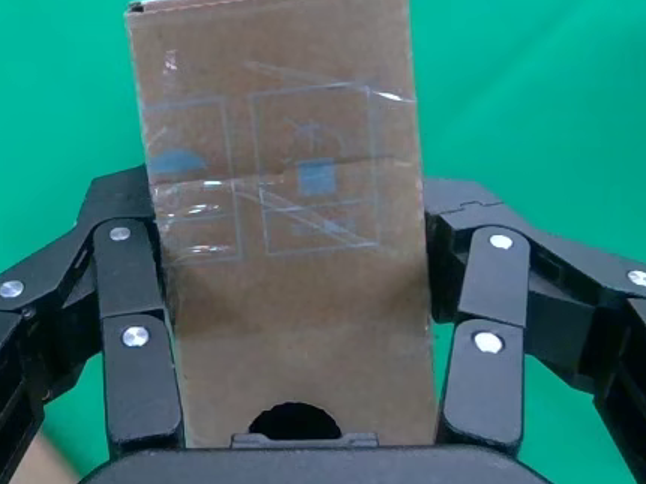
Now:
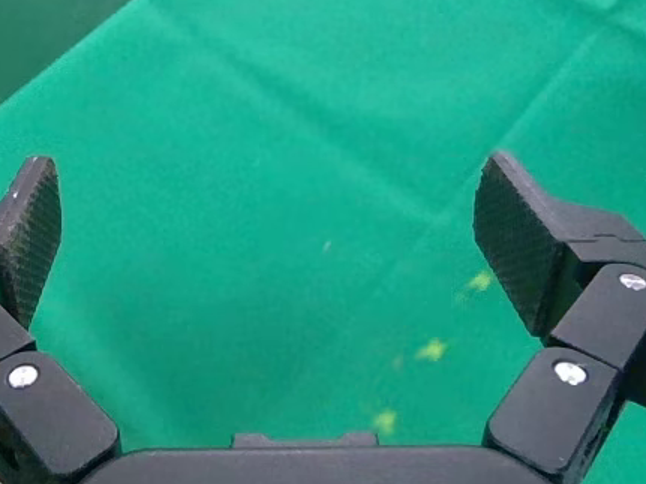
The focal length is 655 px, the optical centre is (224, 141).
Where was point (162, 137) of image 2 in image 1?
[103, 60]
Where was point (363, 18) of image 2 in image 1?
out of view
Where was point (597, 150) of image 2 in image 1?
[587, 118]
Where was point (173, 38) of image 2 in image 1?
out of view
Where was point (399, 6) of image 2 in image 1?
out of view
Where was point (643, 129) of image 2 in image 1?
out of view
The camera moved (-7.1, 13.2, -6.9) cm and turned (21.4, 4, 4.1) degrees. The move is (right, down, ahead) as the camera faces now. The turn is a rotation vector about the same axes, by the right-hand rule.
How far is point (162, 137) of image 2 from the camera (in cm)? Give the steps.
Match in image 1: (103, 60)
Lens distortion: small
With the camera's turn undone = (103, 60) rotated by (-21.4, -4, -4.1) degrees = (54, 320)
Parallax in y = 320 − 137 = 183 px
Pixels from centre = 320 − 141 = 179 px
Depth = (focal length × move down − pixels from centre × move ahead) / parallax = (655 × 13.2 − 179 × (-6.9)) / 183 = (8646 − (-1235.1)) / 183 = 9881.1 / 183 = 54.0 cm
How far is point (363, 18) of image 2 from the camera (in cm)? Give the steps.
Match in image 1: out of view, so can't triangulate
Depth by eye ≈ 58.6 cm
